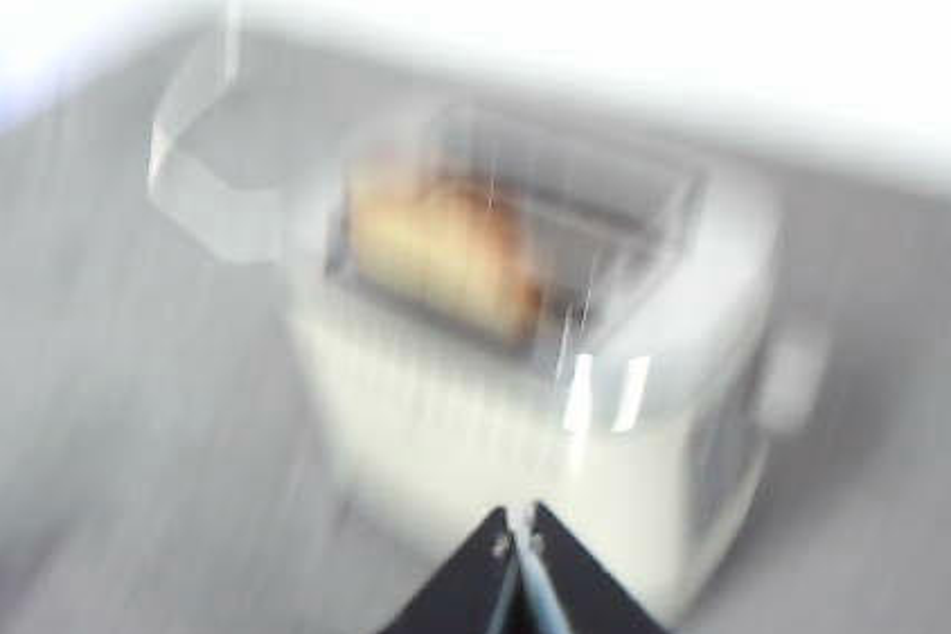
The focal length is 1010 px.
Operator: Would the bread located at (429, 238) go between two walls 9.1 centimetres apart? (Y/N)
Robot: Y
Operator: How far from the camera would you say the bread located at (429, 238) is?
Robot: roughly 48.8 centimetres
